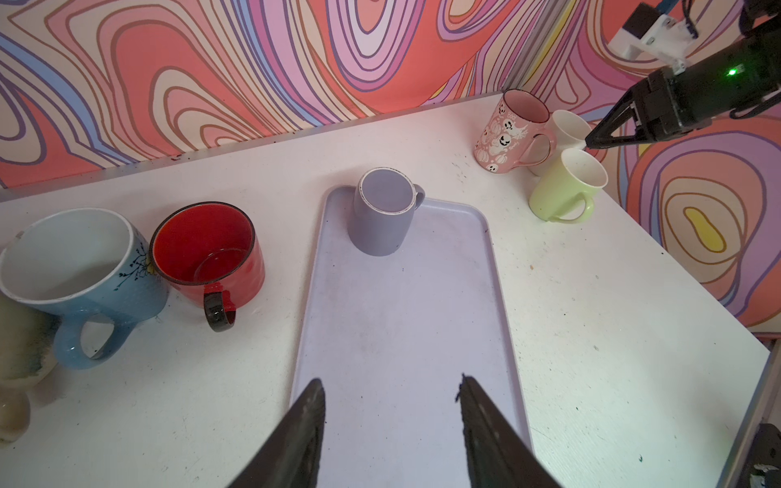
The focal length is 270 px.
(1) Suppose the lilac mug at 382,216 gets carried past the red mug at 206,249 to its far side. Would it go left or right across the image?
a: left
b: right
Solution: a: left
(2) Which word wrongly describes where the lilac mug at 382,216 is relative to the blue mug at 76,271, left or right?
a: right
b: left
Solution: b: left
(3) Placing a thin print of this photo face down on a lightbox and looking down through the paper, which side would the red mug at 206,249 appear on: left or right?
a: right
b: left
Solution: a: right
